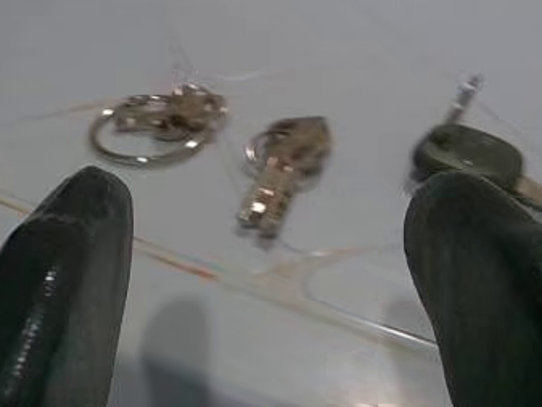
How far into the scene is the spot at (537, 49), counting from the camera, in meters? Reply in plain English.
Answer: About 0.302 m.
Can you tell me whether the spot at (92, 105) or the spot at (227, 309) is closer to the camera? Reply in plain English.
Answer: The spot at (227, 309) sits closer.
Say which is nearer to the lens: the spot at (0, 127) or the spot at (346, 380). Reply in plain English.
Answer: The spot at (346, 380).
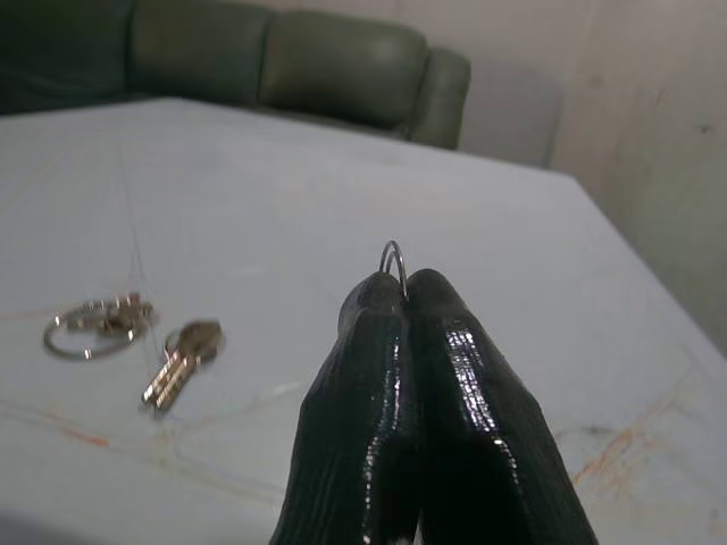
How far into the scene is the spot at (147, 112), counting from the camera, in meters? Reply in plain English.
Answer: About 0.698 m.
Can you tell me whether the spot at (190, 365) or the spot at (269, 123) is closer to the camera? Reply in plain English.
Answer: The spot at (190, 365) sits closer.
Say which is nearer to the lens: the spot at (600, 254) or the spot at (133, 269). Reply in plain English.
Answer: The spot at (133, 269).
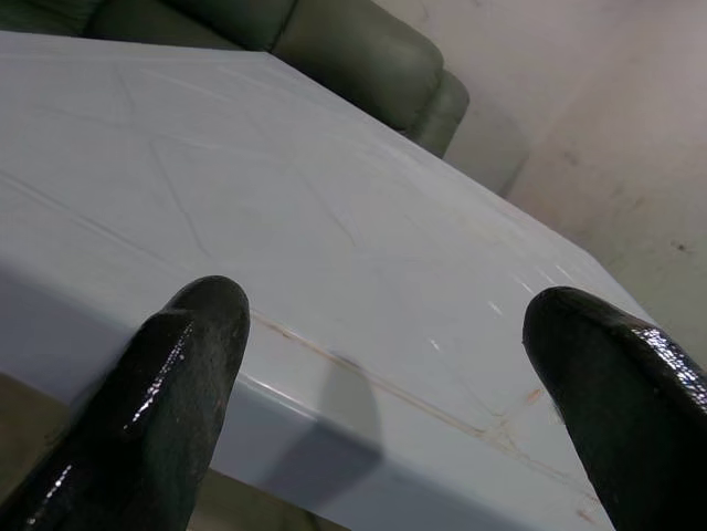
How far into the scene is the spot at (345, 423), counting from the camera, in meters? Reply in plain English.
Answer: About 0.150 m.
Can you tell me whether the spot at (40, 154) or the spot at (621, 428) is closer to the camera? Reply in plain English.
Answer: The spot at (621, 428) sits closer.
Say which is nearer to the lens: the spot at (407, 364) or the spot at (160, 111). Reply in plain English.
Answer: The spot at (407, 364).
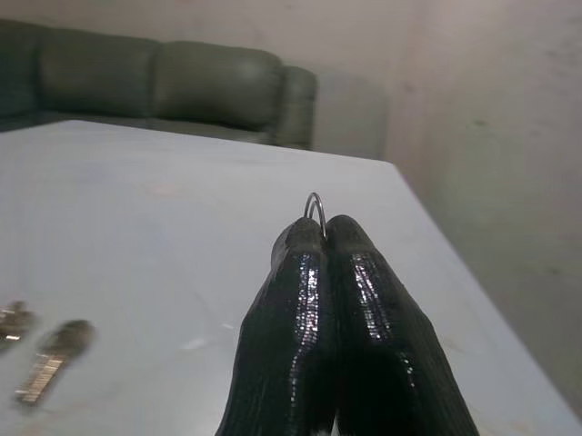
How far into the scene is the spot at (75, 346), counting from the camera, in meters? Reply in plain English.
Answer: About 0.216 m.
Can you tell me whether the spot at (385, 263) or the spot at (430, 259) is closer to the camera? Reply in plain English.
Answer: The spot at (385, 263) sits closer.
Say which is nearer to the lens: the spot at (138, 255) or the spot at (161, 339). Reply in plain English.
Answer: The spot at (161, 339).
